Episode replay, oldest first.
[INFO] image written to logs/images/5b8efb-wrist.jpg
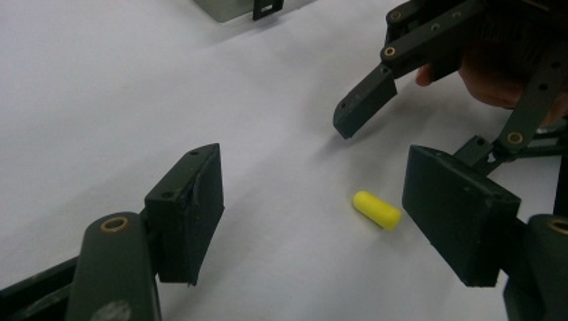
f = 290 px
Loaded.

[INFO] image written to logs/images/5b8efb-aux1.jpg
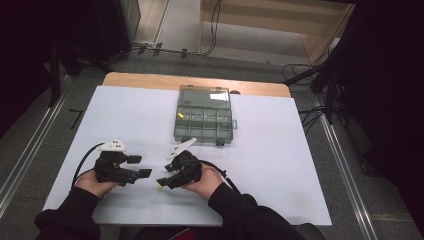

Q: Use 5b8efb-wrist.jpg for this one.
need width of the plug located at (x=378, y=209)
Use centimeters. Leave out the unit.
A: 1.1
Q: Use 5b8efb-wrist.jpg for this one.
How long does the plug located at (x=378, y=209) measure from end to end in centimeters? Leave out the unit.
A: 2.6
